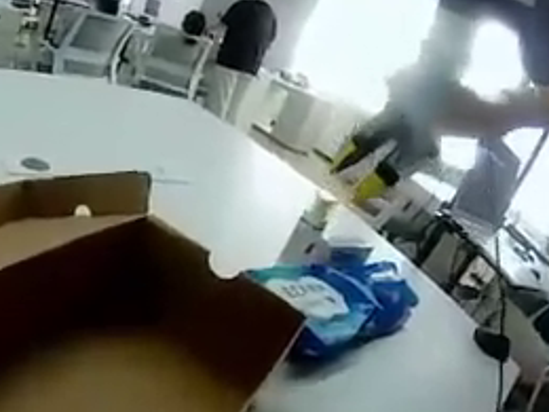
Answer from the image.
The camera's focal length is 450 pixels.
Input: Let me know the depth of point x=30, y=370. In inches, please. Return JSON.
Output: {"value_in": 10.0}
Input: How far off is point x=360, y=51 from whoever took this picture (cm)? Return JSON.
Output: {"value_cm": 470.5}
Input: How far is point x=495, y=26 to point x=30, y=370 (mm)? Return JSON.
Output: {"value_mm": 4817}
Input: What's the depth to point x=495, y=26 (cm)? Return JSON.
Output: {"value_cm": 387.9}
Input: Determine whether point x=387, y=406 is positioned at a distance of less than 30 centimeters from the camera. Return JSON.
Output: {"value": false}
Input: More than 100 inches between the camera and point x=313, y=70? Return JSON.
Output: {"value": true}
